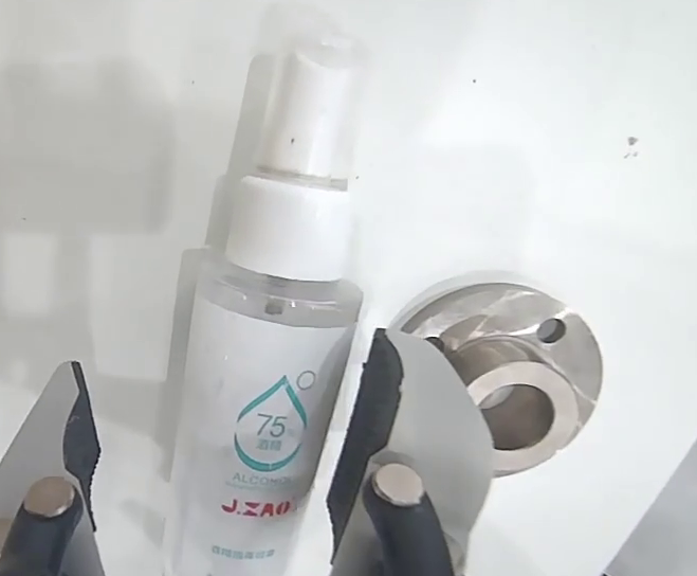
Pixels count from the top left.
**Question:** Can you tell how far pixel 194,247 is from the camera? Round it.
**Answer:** Around 14 cm.

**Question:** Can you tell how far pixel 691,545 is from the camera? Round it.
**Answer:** Around 93 cm.

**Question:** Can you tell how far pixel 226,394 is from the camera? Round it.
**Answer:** Around 11 cm.

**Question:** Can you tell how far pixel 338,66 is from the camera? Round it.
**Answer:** Around 12 cm.

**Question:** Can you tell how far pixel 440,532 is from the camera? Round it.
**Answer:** Around 8 cm.

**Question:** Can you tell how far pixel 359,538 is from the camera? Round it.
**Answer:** Around 8 cm.

